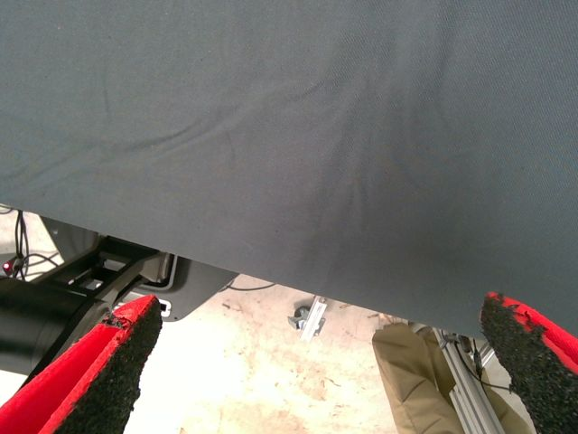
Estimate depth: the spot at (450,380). Approx. 100.4 cm
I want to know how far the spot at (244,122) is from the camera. Approx. 21.7 cm
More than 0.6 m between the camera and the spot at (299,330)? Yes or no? Yes
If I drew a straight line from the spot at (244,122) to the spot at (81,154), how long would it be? Approx. 11.2 cm
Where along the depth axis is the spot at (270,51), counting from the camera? Approx. 19.9 cm
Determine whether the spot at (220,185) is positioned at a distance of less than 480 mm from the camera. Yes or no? Yes
